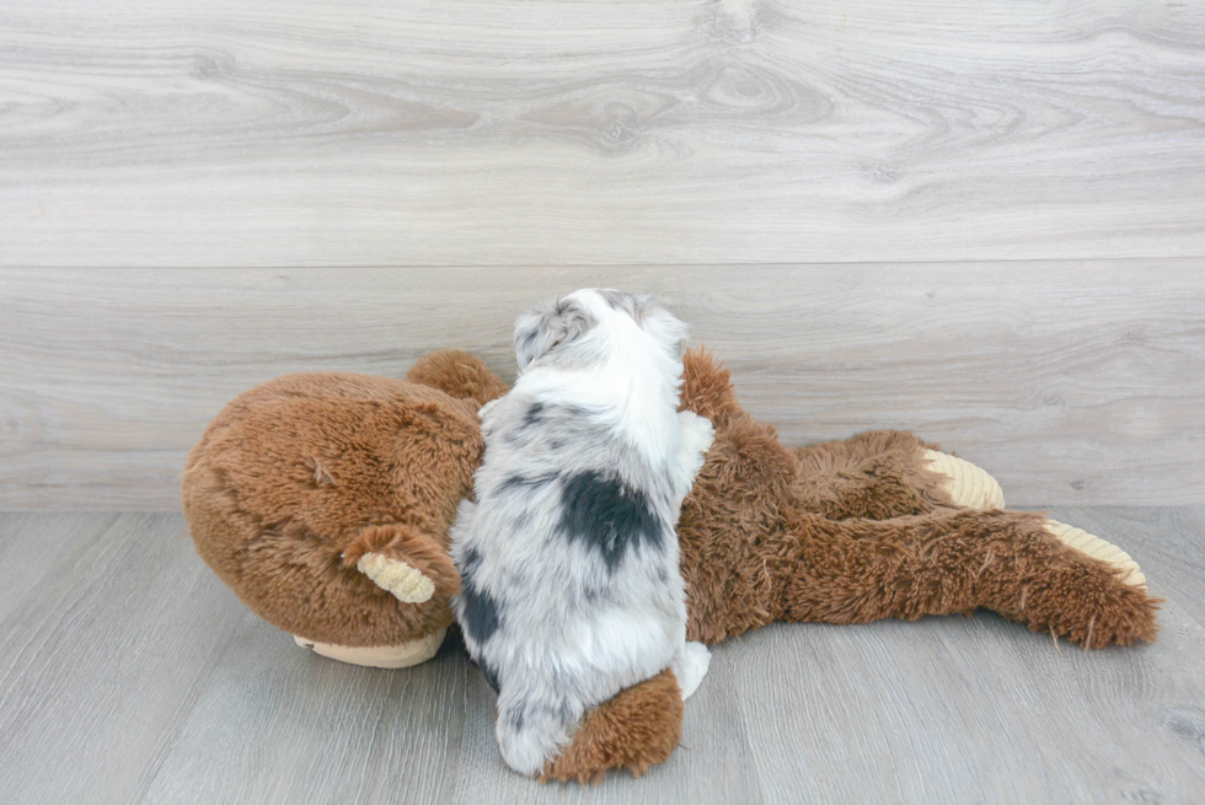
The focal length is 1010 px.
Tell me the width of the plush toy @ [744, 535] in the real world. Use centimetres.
roughly 23.2 centimeters
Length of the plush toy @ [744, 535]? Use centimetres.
roughly 52.0 centimeters
